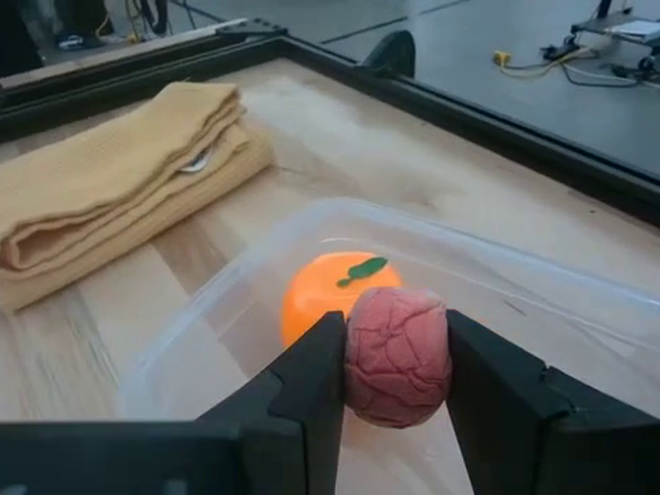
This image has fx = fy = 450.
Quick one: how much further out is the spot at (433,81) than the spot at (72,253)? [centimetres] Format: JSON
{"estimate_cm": 225.4}
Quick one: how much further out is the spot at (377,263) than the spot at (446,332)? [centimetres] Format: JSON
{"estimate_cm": 7.7}
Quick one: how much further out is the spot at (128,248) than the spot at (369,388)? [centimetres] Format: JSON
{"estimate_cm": 16.9}
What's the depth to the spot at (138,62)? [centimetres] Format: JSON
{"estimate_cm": 46.1}
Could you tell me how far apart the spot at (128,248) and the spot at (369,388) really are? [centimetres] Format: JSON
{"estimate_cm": 21.1}
